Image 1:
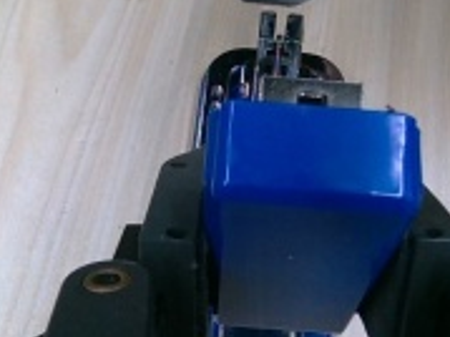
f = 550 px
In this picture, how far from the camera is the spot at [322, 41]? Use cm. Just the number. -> 23.5
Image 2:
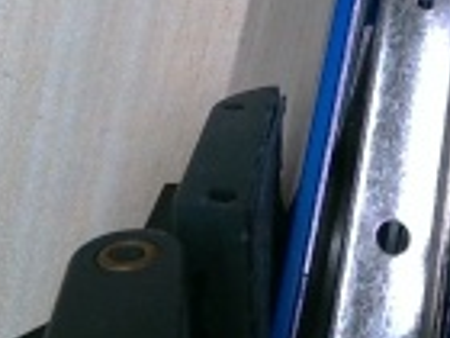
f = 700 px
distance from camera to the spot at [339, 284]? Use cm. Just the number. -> 8.4
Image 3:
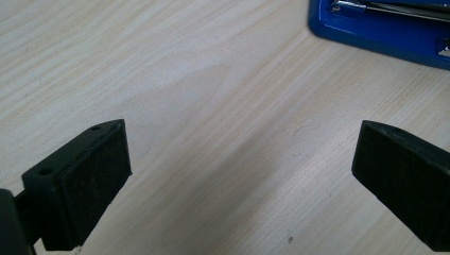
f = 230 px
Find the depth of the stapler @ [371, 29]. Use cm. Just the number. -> 15.1
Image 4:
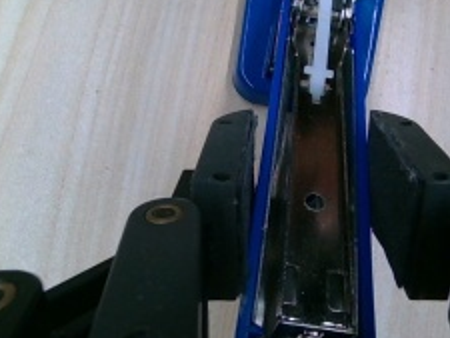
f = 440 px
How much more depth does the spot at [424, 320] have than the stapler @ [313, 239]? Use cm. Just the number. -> 6.8
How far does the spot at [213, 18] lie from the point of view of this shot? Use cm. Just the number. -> 16.7
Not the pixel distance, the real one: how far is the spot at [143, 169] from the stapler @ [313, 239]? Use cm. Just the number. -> 9.3
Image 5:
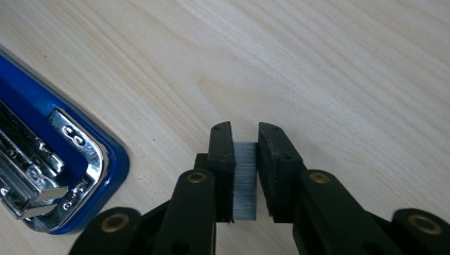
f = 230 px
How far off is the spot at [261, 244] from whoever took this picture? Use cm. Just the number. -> 11.9
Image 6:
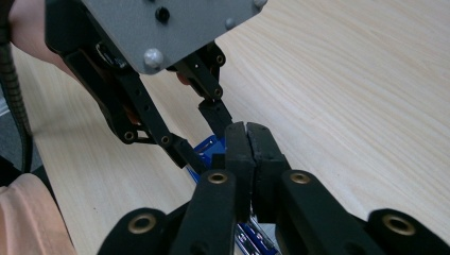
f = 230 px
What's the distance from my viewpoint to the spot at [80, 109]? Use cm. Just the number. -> 28.8
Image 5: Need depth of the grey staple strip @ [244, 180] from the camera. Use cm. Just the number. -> 9.5
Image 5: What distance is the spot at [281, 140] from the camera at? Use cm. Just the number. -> 8.5
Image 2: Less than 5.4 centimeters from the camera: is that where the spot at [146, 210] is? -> No
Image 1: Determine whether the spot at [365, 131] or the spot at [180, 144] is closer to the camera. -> spot at [365, 131]
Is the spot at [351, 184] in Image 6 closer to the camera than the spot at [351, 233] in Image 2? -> No
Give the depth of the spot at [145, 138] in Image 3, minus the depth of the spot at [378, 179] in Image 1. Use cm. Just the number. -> 6.5
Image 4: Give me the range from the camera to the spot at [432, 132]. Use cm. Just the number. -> 15.7
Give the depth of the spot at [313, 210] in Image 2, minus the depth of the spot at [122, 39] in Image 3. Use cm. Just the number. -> -5.6
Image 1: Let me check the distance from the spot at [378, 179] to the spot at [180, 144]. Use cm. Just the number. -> 15.3
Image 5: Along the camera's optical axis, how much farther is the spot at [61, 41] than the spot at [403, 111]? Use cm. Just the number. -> 2.4
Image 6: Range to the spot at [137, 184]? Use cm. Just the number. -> 23.8
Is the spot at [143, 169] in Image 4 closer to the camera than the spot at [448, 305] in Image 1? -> No
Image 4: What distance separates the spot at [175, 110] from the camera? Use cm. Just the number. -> 16.1
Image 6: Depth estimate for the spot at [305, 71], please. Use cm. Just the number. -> 28.7
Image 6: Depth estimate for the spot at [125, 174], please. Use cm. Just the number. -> 24.3
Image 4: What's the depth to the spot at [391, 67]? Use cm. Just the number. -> 16.2
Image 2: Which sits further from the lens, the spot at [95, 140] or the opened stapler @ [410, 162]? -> spot at [95, 140]
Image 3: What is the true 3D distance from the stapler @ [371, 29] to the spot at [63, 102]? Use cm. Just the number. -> 19.7
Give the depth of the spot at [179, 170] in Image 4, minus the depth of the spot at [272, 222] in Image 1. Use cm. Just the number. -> 8.6
